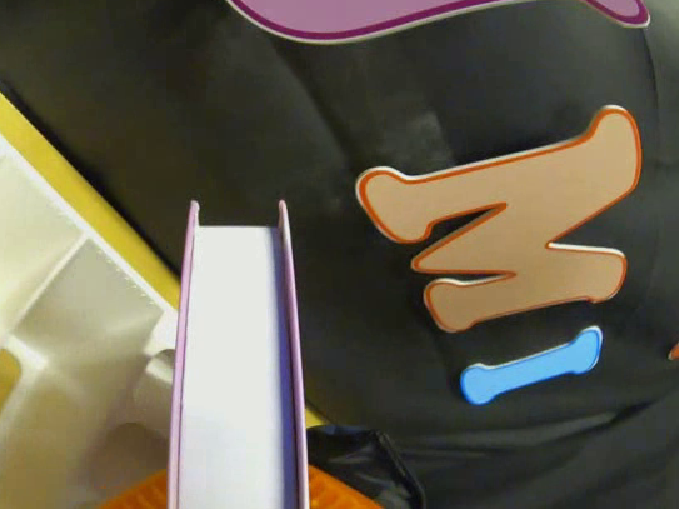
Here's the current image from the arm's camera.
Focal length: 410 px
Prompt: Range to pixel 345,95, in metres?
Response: 0.320m

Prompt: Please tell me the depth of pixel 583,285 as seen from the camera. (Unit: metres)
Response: 0.477m

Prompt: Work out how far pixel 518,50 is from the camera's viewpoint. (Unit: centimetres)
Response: 28.0cm

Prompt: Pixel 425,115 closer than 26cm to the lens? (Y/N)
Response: N

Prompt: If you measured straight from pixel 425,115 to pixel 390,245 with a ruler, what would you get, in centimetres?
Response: 16.8cm

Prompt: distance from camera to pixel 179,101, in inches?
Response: 12.9in

